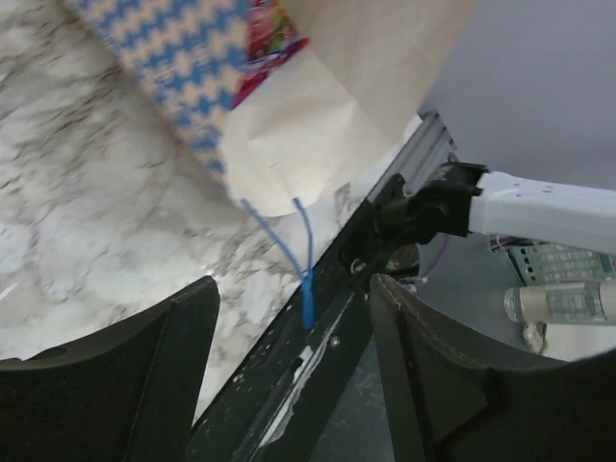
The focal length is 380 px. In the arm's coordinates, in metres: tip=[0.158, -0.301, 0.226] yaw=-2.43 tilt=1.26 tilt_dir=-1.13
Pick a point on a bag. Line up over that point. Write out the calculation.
Bag: at (334, 110)
Where the gripper would land: (136, 316)
Offset right in the image ≈ 0.145 m
Offset up in the image ≈ 0.210 m
Image right, in the arm's axes = (cos(yaw), sin(yaw)) = (cos(-2.43), sin(-2.43)) = (-0.757, -0.653)
Image up, in the arm's axes = (-sin(yaw), cos(yaw)) = (0.653, -0.757)
Move = offset right · image right + offset up · image up = 0.145 · (-0.757, -0.653) + 0.210 · (0.653, -0.757) = (0.027, -0.254) m
Goal = tip + move = (0.158, -0.301) + (0.027, -0.254) = (0.185, -0.555) m
Distance to move = √(0.027² + (-0.254)²) = 0.255 m
Lined up before moving (within 0.02 m)? 0.255 ≥ 0.02, so no
